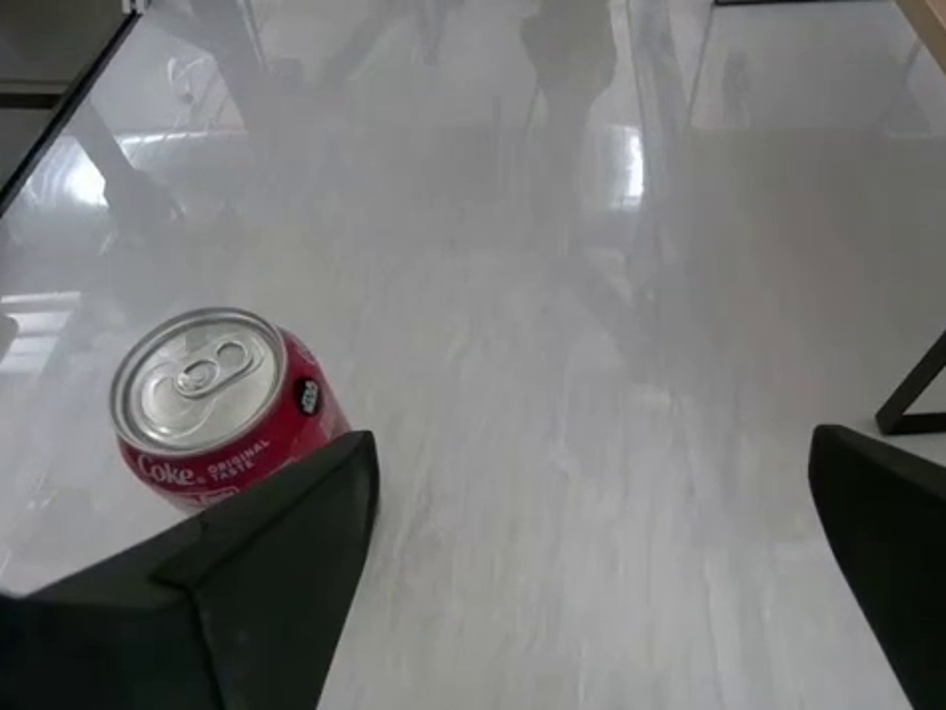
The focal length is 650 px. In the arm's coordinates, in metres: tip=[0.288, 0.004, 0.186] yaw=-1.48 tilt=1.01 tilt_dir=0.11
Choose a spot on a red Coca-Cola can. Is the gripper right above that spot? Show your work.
Red Coca-Cola can: pixel (224, 405)
Spot straight below the gripper: (570, 694)
Error right in the picture ≈ -0.106 m
Error up in the picture ≈ 0.056 m
Picture right, in the arm's axes = (cos(yaw), sin(yaw)) = (cos(-1.48), sin(-1.48)) = (0.091, -0.996)
Picture up, in the arm's axes = (-sin(yaw), cos(yaw)) = (0.996, 0.091)
Move = error right · picture right + error up · picture up = -0.106 · (0.091, -0.996) + 0.056 · (0.996, 0.091) = (0.046, 0.111) m
Target = tip + move = (0.288, 0.004) + (0.046, 0.111) = (0.334, 0.115) m
Length of the move = √(0.046² + 0.111²) = 0.120 m
Lined up (within 0.02 m)? 0.120 ≥ 0.02, so no
